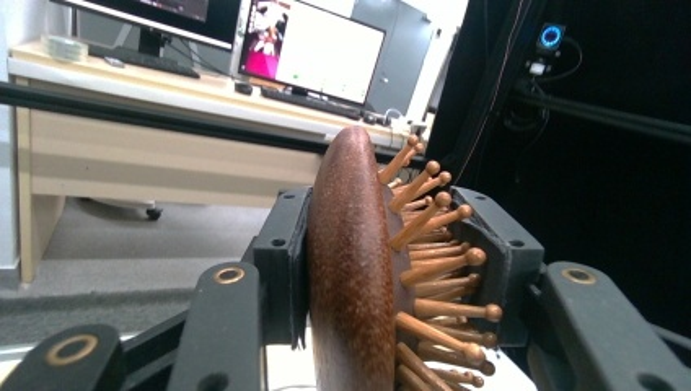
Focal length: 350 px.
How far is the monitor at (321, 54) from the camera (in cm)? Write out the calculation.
Actual span ≈ 58.9 cm
Edge pixels: (247, 31), (373, 70)
Span in pixels = sqrt((373 - 247)^2 + (70 - 31)^2) = 132 px
Depth = focal length * actual span / span in pixels = 350 * 58.9 / 132 = 156.2 cm
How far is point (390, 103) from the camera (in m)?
5.037
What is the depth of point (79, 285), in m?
1.194
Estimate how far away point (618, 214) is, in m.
1.048
